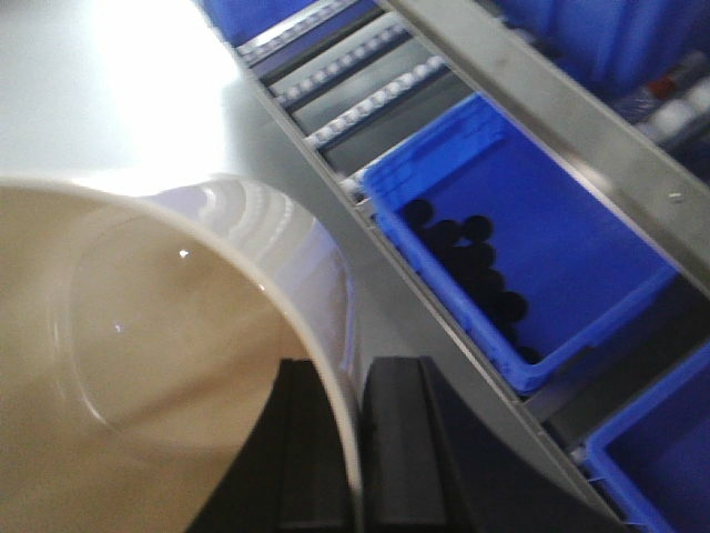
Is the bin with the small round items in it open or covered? Open at the top
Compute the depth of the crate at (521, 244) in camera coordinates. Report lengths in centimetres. Around 94.3 cm.
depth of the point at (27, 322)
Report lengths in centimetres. Around 17.0 cm.
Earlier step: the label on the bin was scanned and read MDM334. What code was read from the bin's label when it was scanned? The code read from the label was MDM334.
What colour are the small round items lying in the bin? Black
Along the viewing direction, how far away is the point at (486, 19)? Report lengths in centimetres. Around 52.5 cm.
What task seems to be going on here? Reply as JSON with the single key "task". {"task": "picking items from or placing items into bins on a rack"}
